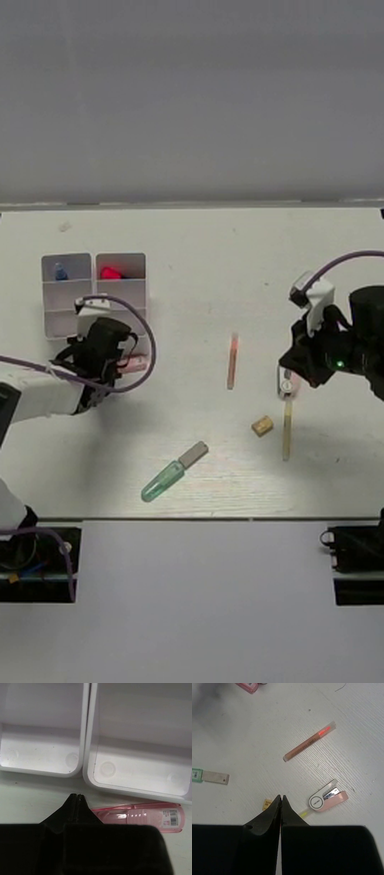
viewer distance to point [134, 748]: 0.149 m
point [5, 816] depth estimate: 0.152 m
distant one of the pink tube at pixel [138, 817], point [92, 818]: The pink tube at pixel [138, 817]
